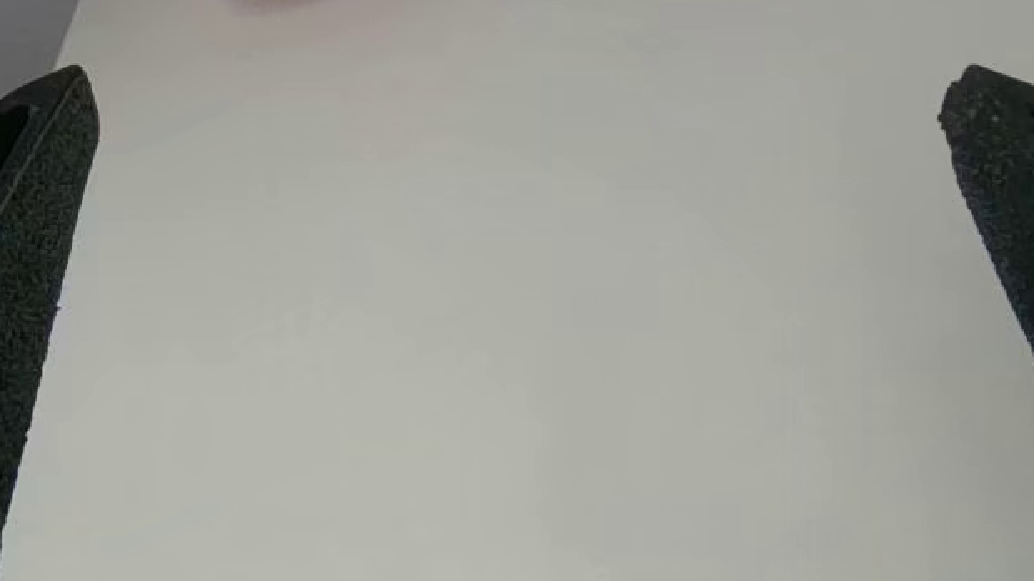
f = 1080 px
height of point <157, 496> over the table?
0.0cm.
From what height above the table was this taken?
23.6cm.
